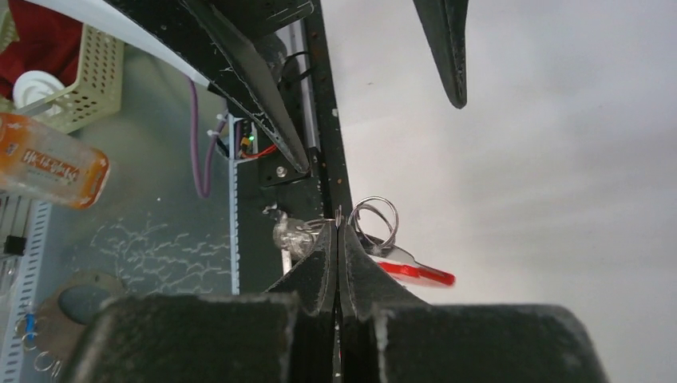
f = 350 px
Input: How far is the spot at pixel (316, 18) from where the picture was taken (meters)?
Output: 0.536 m
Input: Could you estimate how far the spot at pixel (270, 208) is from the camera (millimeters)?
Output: 438 mm
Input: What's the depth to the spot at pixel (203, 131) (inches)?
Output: 20.5 in
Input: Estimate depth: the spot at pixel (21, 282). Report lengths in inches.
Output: 20.6 in
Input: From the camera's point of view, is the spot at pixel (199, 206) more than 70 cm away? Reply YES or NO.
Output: NO
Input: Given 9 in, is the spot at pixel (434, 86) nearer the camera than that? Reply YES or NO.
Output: NO
